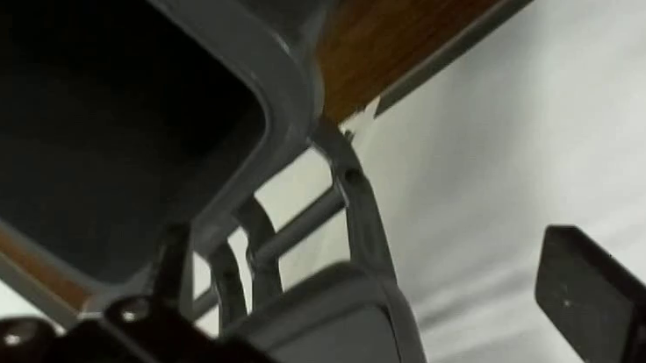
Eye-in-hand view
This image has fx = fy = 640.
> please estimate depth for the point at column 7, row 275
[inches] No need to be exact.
Approximately 106 inches.
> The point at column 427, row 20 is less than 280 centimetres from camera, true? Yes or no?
yes
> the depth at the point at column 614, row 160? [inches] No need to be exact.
It's about 31 inches away.
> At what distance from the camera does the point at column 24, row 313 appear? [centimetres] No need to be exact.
Approximately 266 centimetres.
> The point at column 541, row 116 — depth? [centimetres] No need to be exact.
Its depth is about 96 centimetres.
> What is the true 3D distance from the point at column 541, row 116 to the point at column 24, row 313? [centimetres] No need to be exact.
It's about 243 centimetres.
